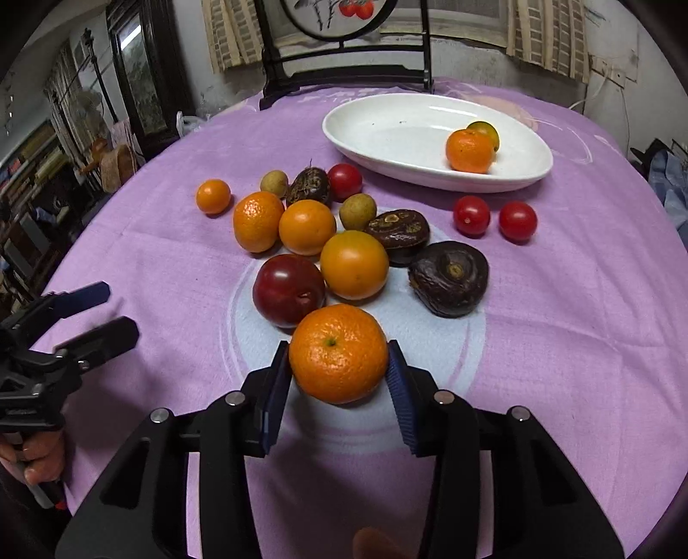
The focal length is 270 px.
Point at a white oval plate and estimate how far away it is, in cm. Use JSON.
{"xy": [387, 137], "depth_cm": 27.2}
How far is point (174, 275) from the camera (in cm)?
18.9
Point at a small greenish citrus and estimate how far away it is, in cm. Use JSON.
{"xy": [484, 128], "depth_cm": 20.5}
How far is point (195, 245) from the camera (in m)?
0.207
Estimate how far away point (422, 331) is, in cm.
13.7
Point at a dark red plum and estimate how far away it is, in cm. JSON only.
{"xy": [288, 287], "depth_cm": 12.9}
